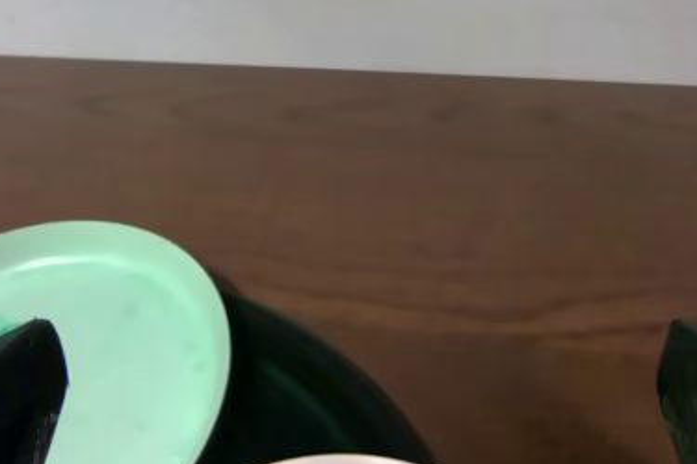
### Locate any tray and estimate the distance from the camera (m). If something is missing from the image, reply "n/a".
column 302, row 375, 0.292 metres

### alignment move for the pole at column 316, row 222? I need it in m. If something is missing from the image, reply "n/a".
n/a

